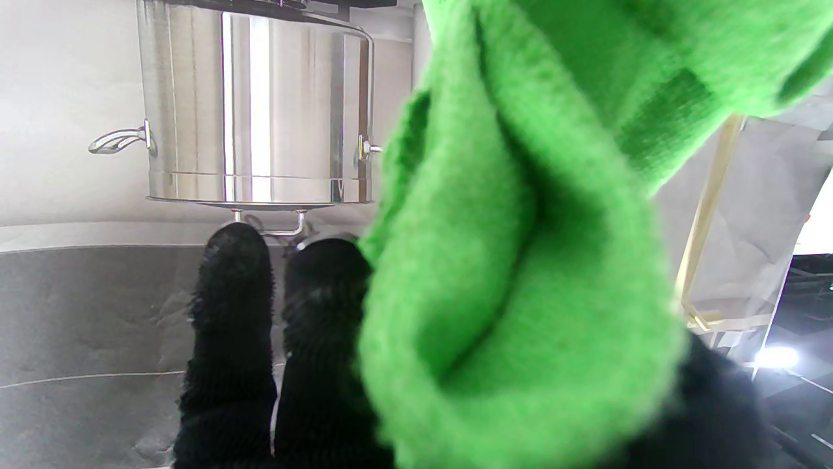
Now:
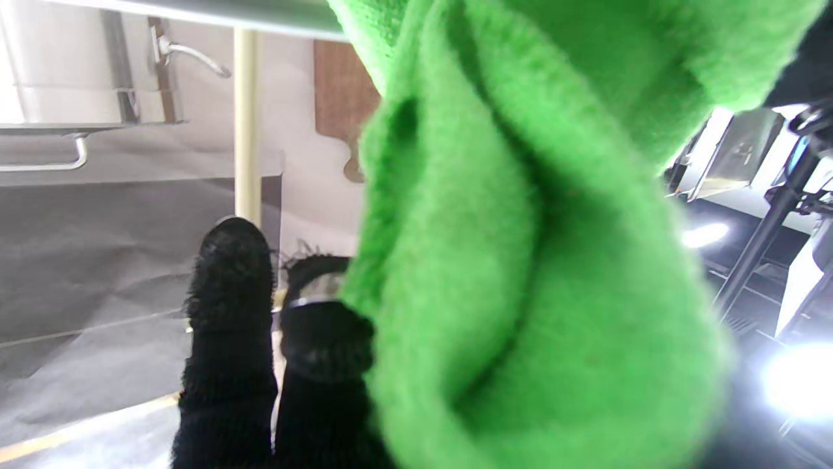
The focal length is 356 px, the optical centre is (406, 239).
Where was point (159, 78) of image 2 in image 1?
[359, 170]
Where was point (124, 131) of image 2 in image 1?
[332, 208]
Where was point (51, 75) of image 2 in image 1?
[293, 170]
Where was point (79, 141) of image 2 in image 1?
[301, 215]
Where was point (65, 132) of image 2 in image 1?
[293, 208]
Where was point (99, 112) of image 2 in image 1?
[317, 194]
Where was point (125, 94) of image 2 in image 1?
[336, 181]
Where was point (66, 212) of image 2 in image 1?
[282, 268]
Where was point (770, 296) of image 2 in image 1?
out of view
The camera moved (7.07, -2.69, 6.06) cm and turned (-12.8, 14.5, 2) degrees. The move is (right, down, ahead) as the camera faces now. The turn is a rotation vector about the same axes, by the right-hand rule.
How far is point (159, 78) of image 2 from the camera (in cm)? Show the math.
Same point in image 1: (359, 170)
Lens distortion: small
With the camera's turn undone = (359, 170) rotated by (12.8, -14.5, -2) degrees = (250, 77)
Shift in x = 250 - 159 = 91 px
Pixels from centre = 250 - 406 = -156 px
Depth = (focal length * move right - pixels from centre * move ahead) / shift = (356 * 7.07 - (-156) * 6.06) / 91 = (2516.92 - (-945.36)) / 91 = 3462.28 / 91 = 38.0 cm
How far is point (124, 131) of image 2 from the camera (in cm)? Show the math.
Same point in image 1: (332, 208)
Lens distortion: small
With the camera's turn undone = (332, 208) rotated by (12.8, -14.5, -2) degrees = (221, 122)
Shift in x = 221 - 124 = 97 px
Pixels from centre = 221 - 406 = -185 px
Depth = (focal length * move right - pixels from centre * move ahead) / shift = (356 * 7.07 - (-185) * 6.06) / 97 = (2516.92 - (-1121.1)) / 97 = 3638.02 / 97 = 37.5 cm
